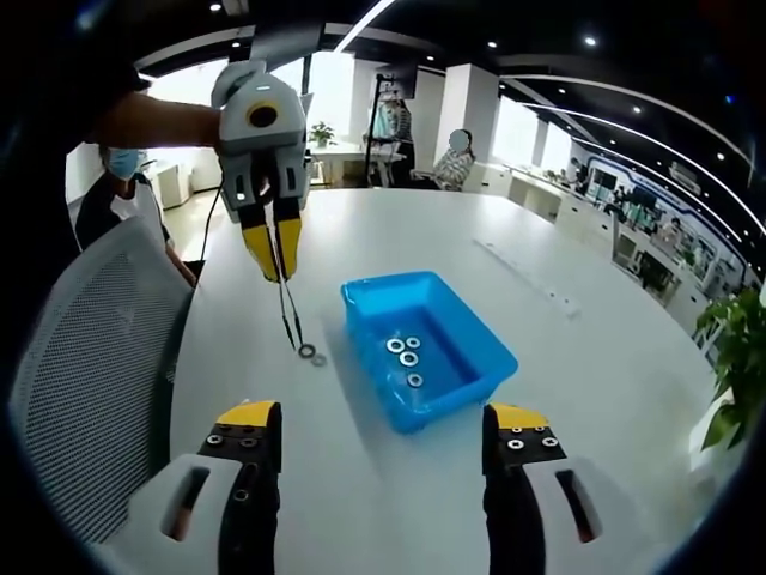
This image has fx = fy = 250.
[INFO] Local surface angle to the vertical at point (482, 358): 8 deg
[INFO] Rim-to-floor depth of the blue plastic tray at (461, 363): 0.050 meters
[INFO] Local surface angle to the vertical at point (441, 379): 89 deg
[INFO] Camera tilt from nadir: 55 deg
